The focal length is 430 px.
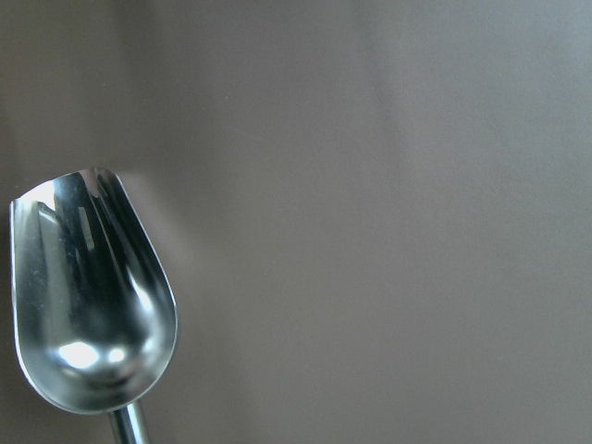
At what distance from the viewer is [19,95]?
0.28 m

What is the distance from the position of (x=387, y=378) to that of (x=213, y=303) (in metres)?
0.13

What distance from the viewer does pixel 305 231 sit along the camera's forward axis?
289 millimetres

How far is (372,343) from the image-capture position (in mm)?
295

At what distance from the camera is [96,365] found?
0.27 meters

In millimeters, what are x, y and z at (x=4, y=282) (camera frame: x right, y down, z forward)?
(-197, 42, 286)

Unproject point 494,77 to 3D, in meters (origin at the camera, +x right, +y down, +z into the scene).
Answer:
(0.131, -0.095, 0.283)

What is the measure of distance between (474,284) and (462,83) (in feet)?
0.45

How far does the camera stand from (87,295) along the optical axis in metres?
0.27

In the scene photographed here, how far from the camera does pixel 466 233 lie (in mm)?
291

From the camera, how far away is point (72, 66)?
27.8 cm

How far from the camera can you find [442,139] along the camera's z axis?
28.6cm

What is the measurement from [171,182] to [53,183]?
73 mm

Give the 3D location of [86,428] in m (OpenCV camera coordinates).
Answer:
(-0.146, 0.144, 0.295)

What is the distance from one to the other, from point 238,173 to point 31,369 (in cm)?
17.1

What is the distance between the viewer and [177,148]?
0.929ft

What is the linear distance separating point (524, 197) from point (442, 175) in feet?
0.19

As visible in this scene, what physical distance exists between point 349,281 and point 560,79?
0.20 metres
